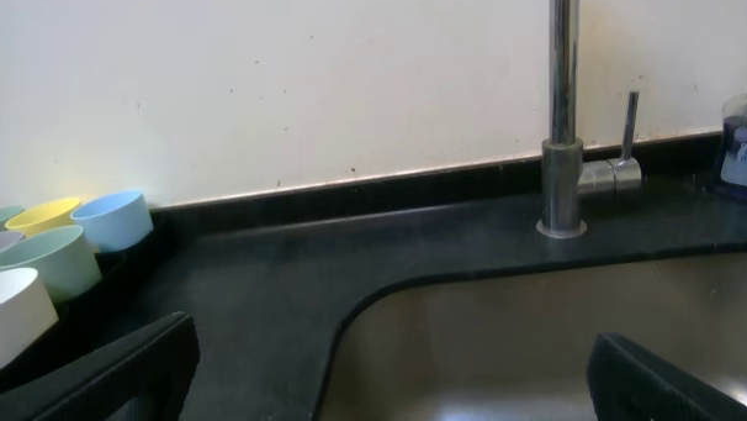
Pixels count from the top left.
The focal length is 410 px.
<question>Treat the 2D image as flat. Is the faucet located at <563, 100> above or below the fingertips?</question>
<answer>above</answer>
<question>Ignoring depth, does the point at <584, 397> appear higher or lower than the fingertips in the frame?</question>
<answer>lower</answer>
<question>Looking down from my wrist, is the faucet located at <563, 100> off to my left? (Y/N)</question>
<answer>N</answer>
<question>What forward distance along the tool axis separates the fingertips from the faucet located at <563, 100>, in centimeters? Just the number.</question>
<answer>29.4</answer>
